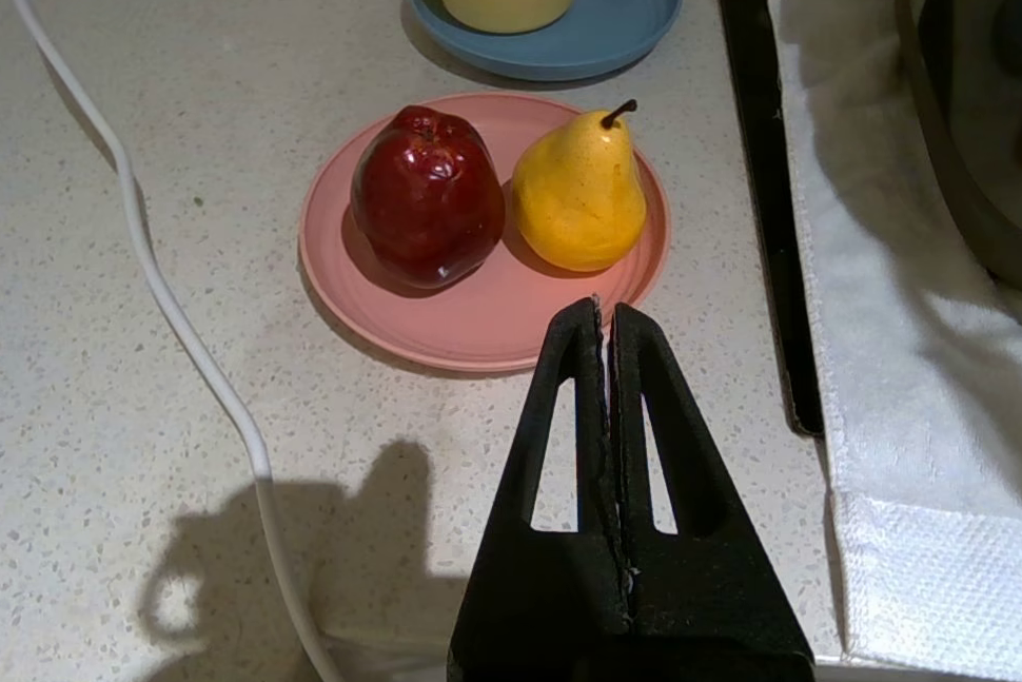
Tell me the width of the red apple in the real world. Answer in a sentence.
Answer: It's about 71 mm across.
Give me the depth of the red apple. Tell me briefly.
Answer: 287 mm.
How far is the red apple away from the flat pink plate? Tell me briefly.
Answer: Roughly 72 mm.
